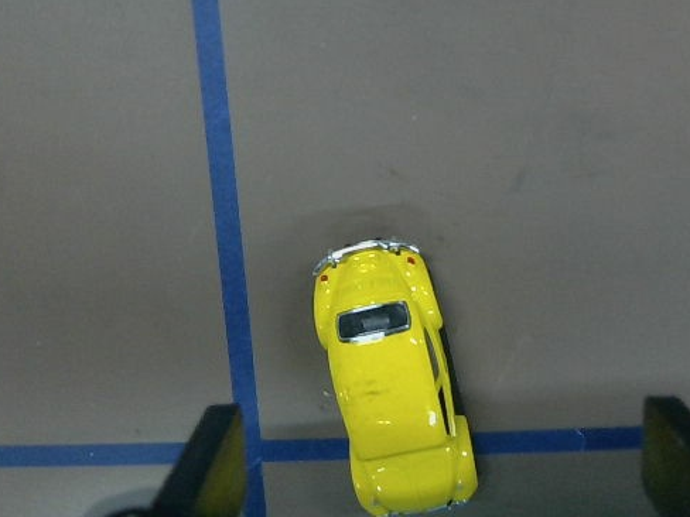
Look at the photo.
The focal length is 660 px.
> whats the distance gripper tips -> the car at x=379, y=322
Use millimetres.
73 millimetres
